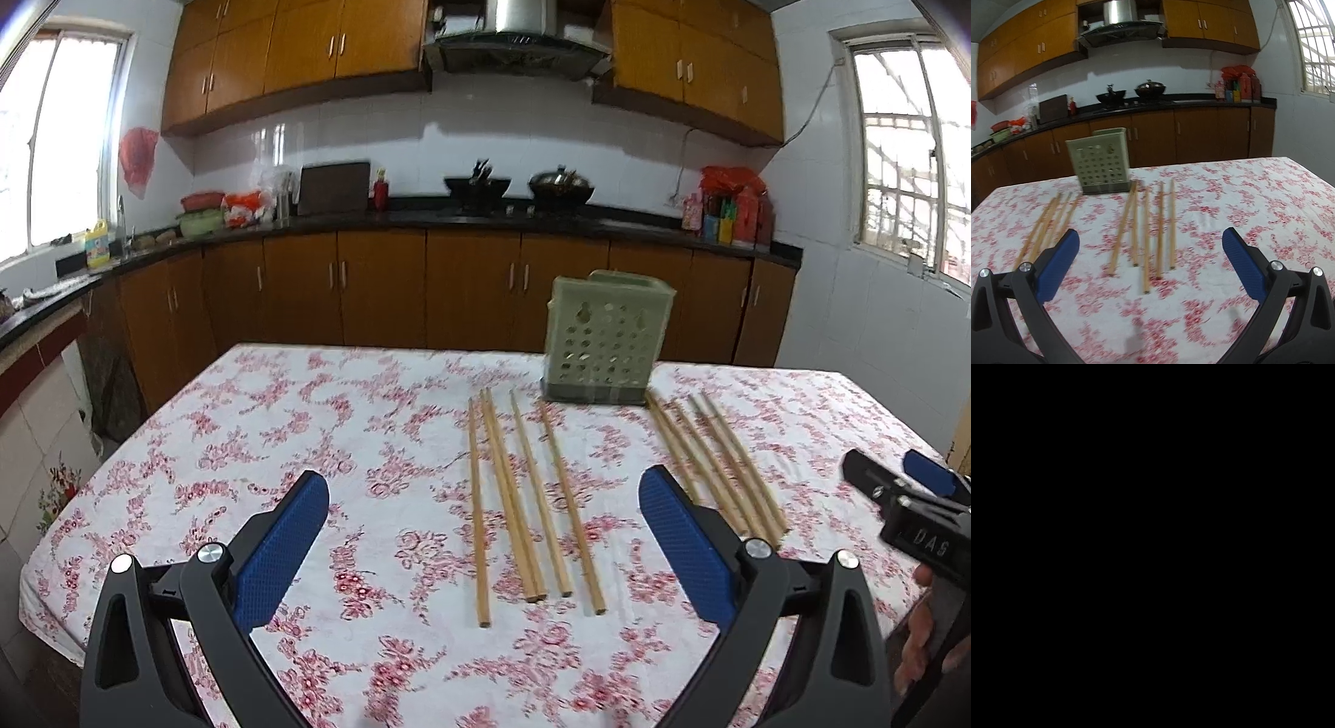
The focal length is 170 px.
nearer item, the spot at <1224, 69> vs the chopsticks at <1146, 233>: chopsticks at <1146, 233>
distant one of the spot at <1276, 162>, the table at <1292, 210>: spot at <1276, 162>
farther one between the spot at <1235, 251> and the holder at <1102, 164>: holder at <1102, 164>
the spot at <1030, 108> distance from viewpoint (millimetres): 1625
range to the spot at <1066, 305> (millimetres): 159
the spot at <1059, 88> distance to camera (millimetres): 1650
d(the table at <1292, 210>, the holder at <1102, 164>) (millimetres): 436
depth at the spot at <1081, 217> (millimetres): 327
